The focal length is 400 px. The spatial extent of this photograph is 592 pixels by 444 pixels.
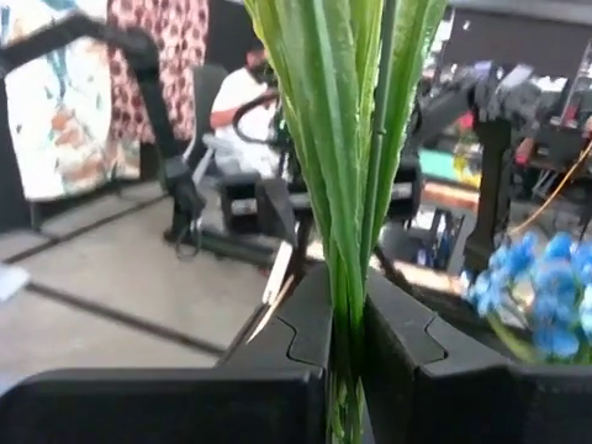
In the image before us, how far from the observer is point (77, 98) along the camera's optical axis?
2.604m

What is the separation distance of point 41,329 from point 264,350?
2.052m

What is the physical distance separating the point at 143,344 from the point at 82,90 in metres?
1.789

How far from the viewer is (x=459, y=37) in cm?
403.2

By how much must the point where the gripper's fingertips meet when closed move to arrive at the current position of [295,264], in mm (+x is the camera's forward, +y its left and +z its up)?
(676, 15, -65)

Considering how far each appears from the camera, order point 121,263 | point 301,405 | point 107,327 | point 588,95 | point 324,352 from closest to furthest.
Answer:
point 301,405 < point 324,352 < point 107,327 < point 121,263 < point 588,95

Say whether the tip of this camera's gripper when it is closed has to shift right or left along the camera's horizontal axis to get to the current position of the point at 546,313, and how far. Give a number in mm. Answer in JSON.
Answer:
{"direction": "right", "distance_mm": 157}

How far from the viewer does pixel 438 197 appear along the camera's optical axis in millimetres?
1661

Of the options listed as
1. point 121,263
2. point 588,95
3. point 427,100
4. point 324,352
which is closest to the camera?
point 324,352

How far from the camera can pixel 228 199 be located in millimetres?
386

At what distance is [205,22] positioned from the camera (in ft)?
11.921

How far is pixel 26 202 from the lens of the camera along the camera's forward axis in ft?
8.101

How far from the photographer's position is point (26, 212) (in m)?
2.488

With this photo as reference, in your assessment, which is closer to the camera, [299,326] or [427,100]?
[299,326]

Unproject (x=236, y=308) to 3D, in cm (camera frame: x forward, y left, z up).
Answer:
(212.4, 31.2, -45.6)

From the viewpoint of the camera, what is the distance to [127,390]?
0.034 m

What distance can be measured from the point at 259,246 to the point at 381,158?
78.6 cm

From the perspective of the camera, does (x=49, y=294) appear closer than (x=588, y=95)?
Yes

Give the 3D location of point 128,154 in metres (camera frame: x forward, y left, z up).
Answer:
(3.282, 1.351, 0.546)

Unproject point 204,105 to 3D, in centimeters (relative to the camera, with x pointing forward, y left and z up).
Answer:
(252.7, 57.4, 73.3)

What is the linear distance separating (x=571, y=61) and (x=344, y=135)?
502.3 centimetres

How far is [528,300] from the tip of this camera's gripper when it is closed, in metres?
0.224

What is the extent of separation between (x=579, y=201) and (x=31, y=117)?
476.8cm

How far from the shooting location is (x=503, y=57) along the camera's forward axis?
4.013 meters

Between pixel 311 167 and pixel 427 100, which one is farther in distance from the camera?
pixel 427 100

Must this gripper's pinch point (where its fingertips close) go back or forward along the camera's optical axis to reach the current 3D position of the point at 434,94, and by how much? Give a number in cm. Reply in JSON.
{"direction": "forward", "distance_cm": 41.3}

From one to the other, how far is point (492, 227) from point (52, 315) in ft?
6.255
